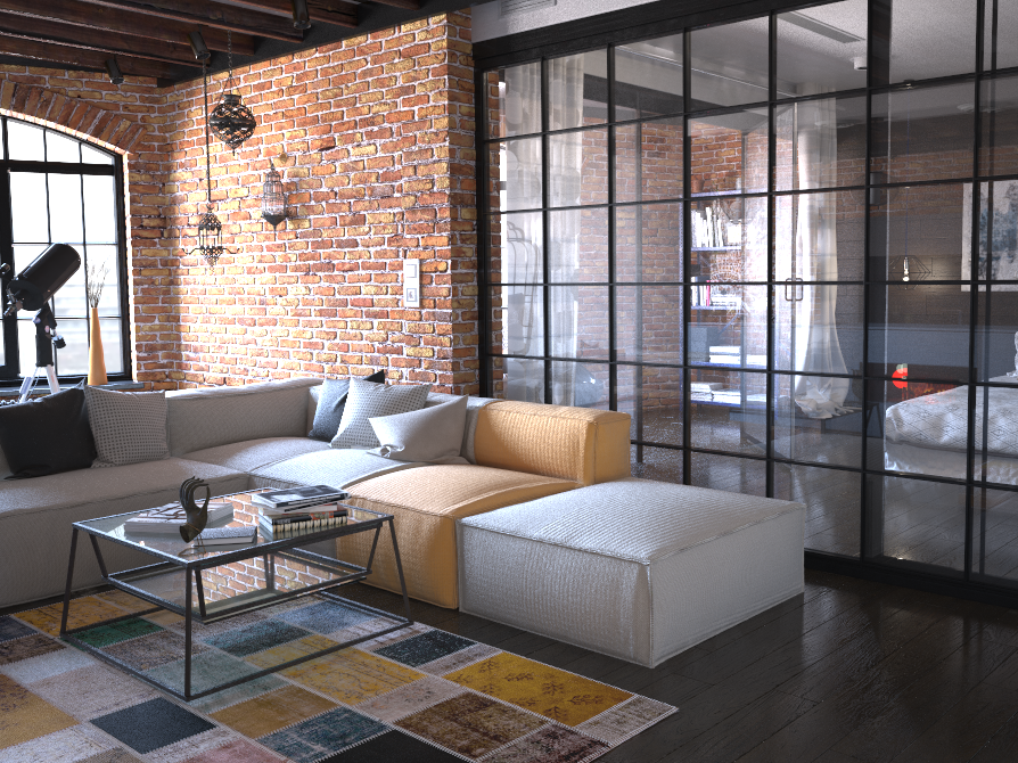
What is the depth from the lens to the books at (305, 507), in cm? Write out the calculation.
Opposite edges: (259, 510), (346, 503)
Actual size parallel to the image plane ≈ 29.5 cm
Apparent size = √((346 − 259)² + (510 − 503)²) = 87 px
Focal length ≈ 1010 px
Distance = focal length × actual size / apparent size = 1010 × 29.5 / 87 = 342.5 cm
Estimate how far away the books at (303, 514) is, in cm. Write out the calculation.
Opposite edges: (258, 514), (348, 512)
Actual size parallel to the image plane ≈ 30.1 cm
Apparent size = √((348 − 258)² + (514 − 512)²) = 90 px
Distance = focal length × actual size / apparent size = 1010 × 30.1 / 90 = 337.8 cm
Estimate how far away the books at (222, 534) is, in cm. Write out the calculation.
Opposite edges: (194, 539), (257, 534)
Actual size parallel to the image plane ≈ 19.8 cm
Apparent size = √((257 − 194)² + (539 − 534)²) = 63 px
Distance = focal length × actual size / apparent size = 1010 × 19.8 / 63 = 317.4 cm
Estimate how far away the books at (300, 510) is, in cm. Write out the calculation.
Opposite edges: (261, 513), (340, 506)
Actual size parallel to the image plane ≈ 26.8 cm
Apparent size = √((340 − 261)² + (513 − 506)²) = 79 px
Distance = focal length × actual size / apparent size = 1010 × 26.8 / 79 = 342.6 cm
